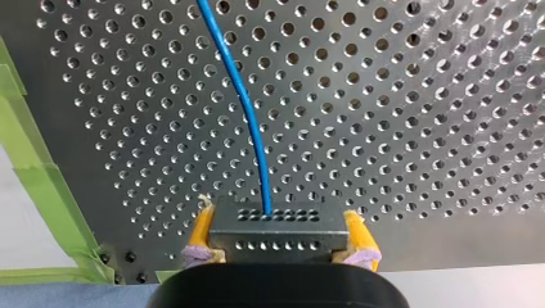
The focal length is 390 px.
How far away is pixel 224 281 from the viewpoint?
0.268 feet

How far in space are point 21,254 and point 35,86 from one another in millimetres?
214

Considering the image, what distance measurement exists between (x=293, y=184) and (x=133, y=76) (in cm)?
15.2

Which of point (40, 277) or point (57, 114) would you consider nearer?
point (57, 114)

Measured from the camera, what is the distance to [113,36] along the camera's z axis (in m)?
0.27

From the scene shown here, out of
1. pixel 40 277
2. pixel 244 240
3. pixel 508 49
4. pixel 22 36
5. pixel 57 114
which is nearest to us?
pixel 244 240

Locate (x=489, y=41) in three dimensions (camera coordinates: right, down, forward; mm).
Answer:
(141, -81, 254)

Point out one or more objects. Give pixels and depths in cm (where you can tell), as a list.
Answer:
- rigid connector [278, 234]: 11.6 cm
- blue cable [251, 118]
- perforated metal counter [418, 127]: 29.1 cm

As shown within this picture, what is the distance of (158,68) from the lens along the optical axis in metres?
0.28

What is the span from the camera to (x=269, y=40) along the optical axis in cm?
26.5

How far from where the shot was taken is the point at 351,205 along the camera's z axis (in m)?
0.34

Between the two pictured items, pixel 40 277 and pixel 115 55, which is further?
pixel 40 277

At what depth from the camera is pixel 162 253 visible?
388 millimetres

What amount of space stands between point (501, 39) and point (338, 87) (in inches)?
4.27

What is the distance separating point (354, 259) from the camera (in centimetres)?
11.5

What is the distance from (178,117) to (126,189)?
0.09 m

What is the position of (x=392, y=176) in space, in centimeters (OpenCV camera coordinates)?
(9.7, 0.9, 31.6)

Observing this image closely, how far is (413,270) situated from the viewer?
369 mm
